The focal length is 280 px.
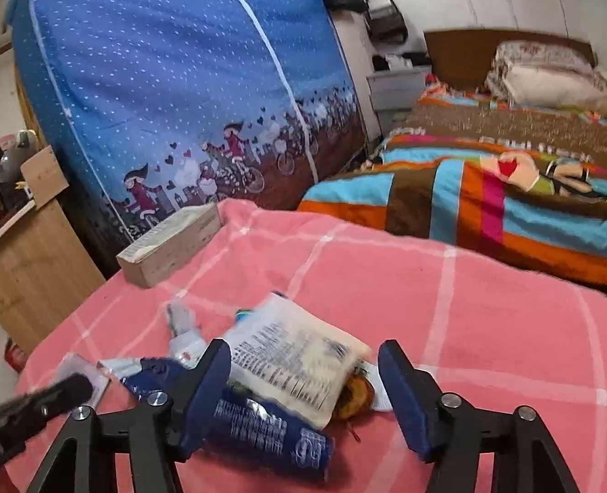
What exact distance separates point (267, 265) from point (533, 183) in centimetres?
44.7

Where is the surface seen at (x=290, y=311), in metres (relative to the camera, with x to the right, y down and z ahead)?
(-0.007, 0.036, 0.151)

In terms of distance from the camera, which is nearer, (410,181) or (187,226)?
(187,226)

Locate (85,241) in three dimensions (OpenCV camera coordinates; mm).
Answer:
(-784, -38, 788)

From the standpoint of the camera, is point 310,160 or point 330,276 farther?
point 310,160

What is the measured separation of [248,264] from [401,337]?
0.489 ft

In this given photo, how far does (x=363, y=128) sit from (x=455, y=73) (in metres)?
0.932

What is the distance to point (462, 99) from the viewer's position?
132.3cm

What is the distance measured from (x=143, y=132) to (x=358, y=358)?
2.547 feet

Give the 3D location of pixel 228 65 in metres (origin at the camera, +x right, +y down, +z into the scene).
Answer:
(-0.247, -0.622, 0.786)

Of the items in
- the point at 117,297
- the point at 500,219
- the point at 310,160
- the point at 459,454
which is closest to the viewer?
the point at 459,454

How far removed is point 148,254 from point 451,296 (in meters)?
0.276

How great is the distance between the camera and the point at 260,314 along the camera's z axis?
0.148 meters

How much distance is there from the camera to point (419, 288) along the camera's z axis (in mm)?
165

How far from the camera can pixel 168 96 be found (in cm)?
65.9

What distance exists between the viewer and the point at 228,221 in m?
0.323

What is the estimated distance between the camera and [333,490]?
0.080 meters

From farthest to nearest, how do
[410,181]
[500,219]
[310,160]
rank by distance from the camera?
[310,160] > [410,181] > [500,219]

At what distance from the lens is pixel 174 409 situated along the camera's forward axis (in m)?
0.065

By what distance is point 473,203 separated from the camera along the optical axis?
368mm

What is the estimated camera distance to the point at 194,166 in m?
0.765

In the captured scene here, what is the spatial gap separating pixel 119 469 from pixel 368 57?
2372 mm
